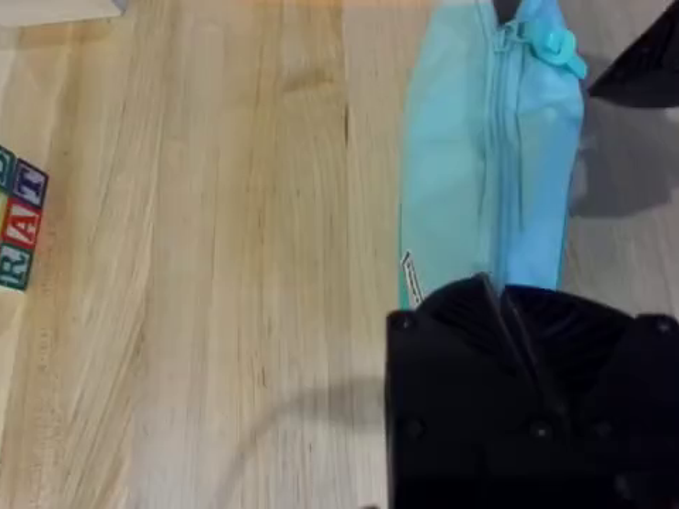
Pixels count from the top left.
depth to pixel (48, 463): 33.1 cm
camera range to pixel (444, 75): 27.1 cm
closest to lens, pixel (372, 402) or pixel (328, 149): pixel (372, 402)
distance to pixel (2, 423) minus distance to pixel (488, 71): 9.4 cm
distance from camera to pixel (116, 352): 34.4 cm
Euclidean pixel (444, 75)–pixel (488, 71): 2.6 cm
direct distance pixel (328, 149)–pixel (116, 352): 19.3 cm
